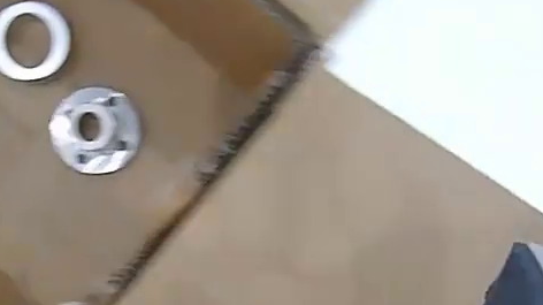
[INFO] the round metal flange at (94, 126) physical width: 2.2 in
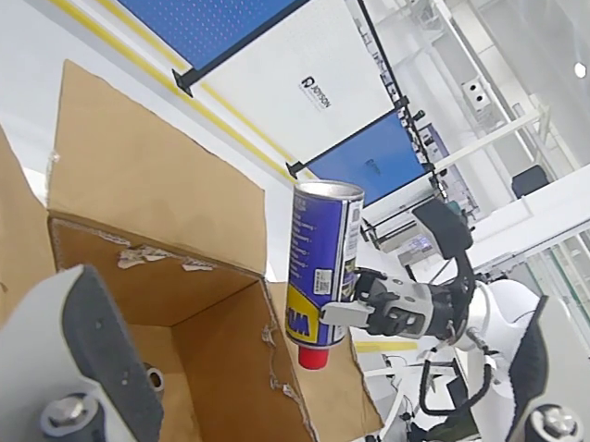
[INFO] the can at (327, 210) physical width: 2.5 in
